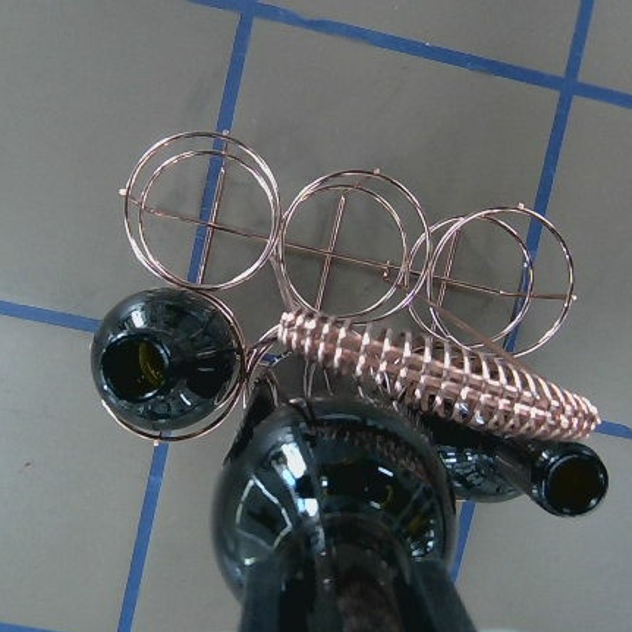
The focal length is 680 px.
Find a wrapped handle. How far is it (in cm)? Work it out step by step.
Pixel: (440, 377)
Edges: (277, 326), (598, 425)
Size in pixels = √((598 − 277)² + (425 − 326)²) = 336 px
Physical size ≈ 9.5 cm
Depth = focal length × physical size / size in pixels = 680 × 9.5 / 336 = 19.2 cm
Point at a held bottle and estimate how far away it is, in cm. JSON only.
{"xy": [337, 493], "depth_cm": 17.3}
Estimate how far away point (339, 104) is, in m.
0.480
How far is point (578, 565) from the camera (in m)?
0.534
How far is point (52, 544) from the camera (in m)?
0.504
